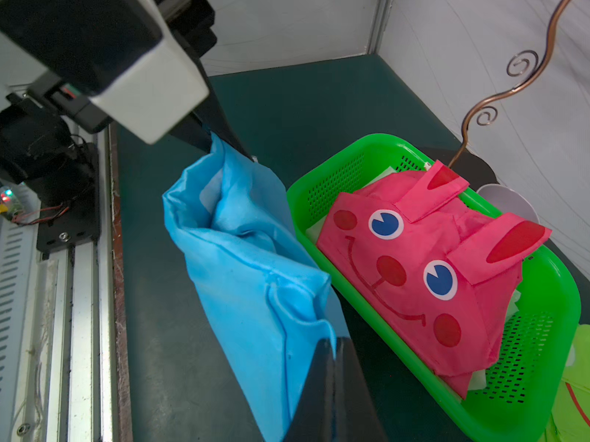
Of the pair the spot at x=331, y=363 and the spot at x=421, y=306, the one farther out is the spot at x=421, y=306.
Of the pair the spot at x=129, y=274 and the spot at x=136, y=357, the one farther out is the spot at x=129, y=274.
Of the pair the spot at x=236, y=41 and the spot at x=554, y=339, the one farther out is the spot at x=236, y=41.
The camera is separated from the spot at x=333, y=221 by 0.36m.
The direct distance between the spot at x=554, y=339 and the spot at x=421, y=306 works out to 0.17m.
The direct distance between the spot at x=129, y=274 and the spot at x=236, y=41 works out to 0.55m.
